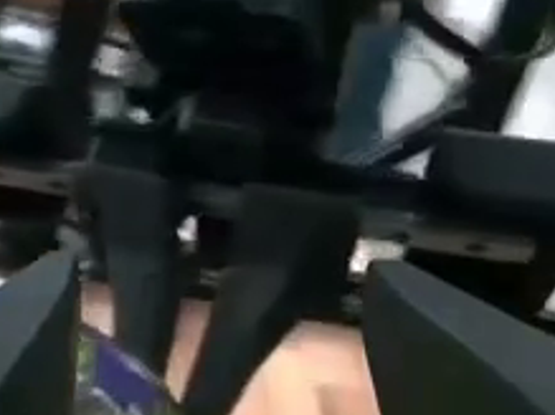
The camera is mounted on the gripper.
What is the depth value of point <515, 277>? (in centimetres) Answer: 23.6 centimetres.
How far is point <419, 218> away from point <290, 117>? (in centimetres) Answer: 4.4 centimetres.
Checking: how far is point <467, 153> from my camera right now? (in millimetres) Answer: 223 millimetres.
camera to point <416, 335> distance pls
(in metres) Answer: 0.092 metres.
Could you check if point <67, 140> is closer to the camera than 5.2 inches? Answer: Nope.
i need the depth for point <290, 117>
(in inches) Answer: 9.0 inches.
